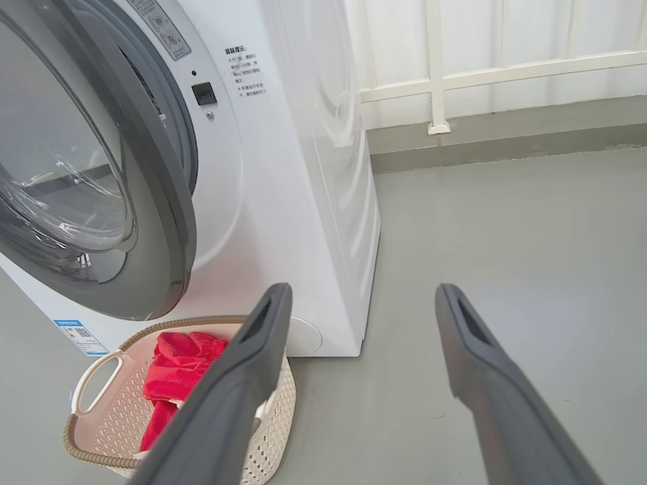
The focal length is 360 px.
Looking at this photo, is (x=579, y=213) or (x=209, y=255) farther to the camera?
(x=579, y=213)

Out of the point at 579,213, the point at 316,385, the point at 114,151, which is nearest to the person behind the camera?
the point at 114,151

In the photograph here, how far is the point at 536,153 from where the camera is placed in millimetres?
1078

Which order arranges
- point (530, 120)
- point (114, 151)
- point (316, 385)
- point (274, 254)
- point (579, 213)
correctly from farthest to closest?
point (530, 120), point (579, 213), point (316, 385), point (274, 254), point (114, 151)

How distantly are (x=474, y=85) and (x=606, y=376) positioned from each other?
3.167 ft

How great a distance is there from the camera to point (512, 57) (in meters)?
1.117

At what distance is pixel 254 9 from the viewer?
1.086 ft

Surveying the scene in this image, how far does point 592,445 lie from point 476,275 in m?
0.350

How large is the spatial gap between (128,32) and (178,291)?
28.2cm

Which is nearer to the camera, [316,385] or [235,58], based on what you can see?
[235,58]

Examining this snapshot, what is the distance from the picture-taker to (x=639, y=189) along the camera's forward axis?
81.0 centimetres

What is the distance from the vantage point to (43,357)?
0.854 meters

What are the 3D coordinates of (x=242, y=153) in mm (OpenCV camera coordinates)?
(-94, -103, 425)

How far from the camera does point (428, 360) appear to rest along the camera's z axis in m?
0.586

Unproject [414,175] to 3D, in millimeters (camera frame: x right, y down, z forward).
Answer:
(293, -216, 1140)

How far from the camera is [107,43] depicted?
275 millimetres

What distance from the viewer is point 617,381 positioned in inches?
18.73

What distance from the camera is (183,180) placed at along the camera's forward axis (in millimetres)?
339

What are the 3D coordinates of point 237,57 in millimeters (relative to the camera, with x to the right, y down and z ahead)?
(-84, -183, 359)

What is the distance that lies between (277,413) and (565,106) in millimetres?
1318

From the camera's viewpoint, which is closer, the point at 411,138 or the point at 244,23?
the point at 244,23

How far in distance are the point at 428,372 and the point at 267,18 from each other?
0.525 meters

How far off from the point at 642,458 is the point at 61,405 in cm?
94.2
